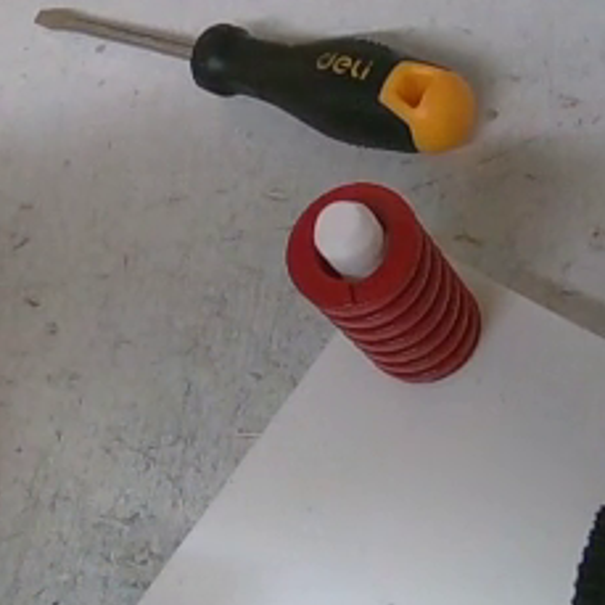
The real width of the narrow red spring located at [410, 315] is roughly 2.8 centimeters.
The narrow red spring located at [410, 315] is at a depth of 22.7 centimeters.
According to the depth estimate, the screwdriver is 28.9 centimeters from the camera.
